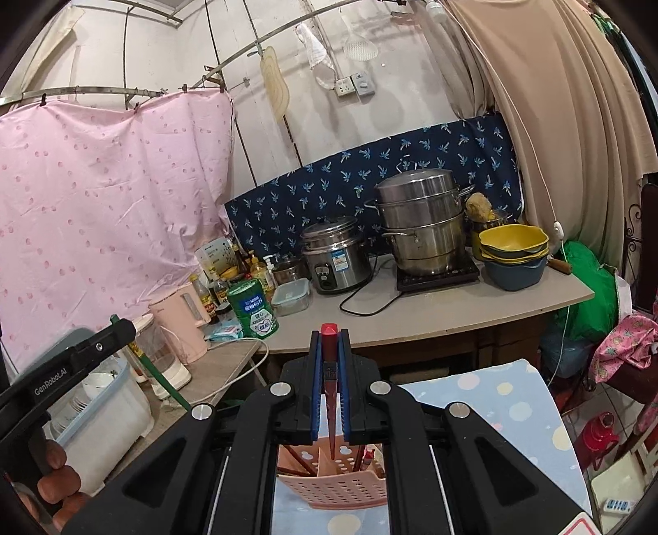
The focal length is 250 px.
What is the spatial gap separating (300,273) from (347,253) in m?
0.321

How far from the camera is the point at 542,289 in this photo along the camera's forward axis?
0.562m

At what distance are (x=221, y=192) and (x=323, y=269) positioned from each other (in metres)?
0.746

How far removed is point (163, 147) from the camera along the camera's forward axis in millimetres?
868

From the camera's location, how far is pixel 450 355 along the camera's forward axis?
0.757 meters

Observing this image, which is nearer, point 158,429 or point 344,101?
point 158,429

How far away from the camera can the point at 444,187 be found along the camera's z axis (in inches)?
26.64

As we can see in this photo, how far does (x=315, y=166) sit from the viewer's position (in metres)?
1.077

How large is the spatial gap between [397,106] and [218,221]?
106.9cm

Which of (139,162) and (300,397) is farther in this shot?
(139,162)

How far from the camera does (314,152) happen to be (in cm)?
116.1

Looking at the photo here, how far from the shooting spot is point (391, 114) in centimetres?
100.2

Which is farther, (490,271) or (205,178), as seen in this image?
(205,178)

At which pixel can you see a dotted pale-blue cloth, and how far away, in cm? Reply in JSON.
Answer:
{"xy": [501, 403], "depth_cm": 35.7}

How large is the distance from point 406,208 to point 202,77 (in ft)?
4.075

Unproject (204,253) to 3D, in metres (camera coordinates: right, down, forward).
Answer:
(-0.617, -0.112, 1.136)

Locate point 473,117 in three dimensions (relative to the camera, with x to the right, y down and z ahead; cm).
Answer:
(63.5, -70.8, 83.8)

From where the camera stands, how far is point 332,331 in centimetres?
11.1
